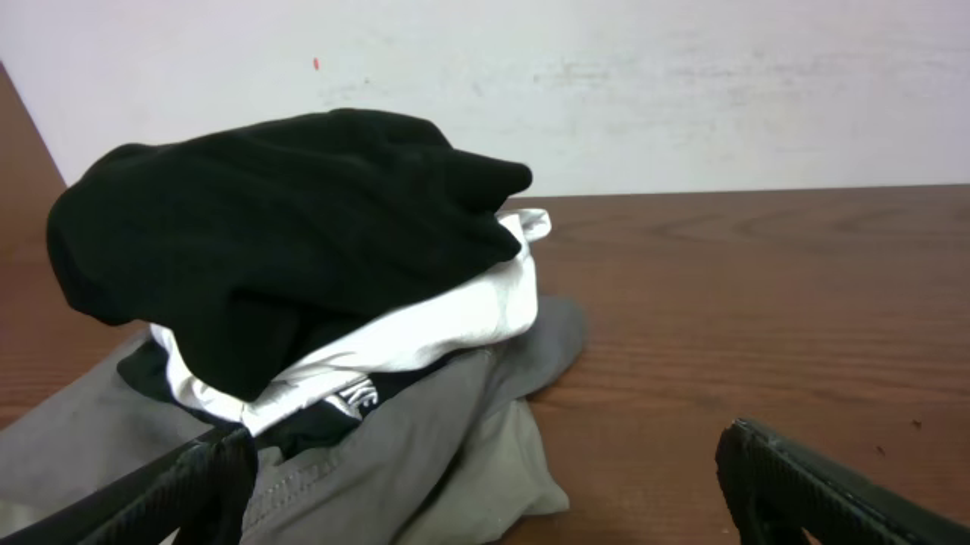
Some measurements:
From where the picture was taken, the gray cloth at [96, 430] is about 25 centimeters away.
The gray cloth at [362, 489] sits 20 centimeters from the camera.
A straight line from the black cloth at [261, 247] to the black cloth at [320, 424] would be 8 centimeters long.
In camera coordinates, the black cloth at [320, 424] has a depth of 21 centimeters.
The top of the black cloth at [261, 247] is 19 centimeters above the work surface.
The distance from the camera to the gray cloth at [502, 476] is 24 centimeters.
